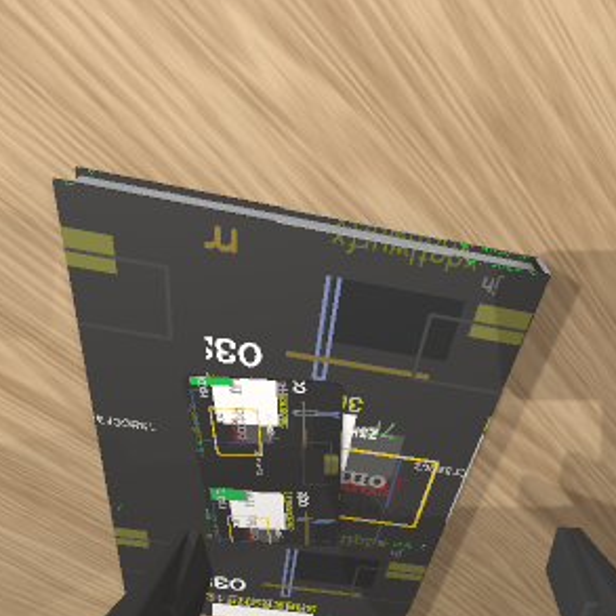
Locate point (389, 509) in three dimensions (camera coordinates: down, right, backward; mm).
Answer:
(82, 33, -197)

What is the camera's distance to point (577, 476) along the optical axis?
0.643ft

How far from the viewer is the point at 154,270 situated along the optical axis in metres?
0.162

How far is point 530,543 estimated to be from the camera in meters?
0.216

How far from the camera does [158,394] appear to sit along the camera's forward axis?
0.599 ft

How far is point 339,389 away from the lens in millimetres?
172

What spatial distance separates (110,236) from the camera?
0.160 metres

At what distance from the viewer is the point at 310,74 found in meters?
0.149

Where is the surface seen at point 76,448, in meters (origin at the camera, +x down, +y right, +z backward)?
(0.060, -0.094, -0.217)

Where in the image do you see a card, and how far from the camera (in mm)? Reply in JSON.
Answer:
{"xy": [268, 457], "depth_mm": 189}

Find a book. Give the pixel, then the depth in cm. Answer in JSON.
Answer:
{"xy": [289, 322], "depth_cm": 16.5}

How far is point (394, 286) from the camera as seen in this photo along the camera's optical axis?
0.155 metres
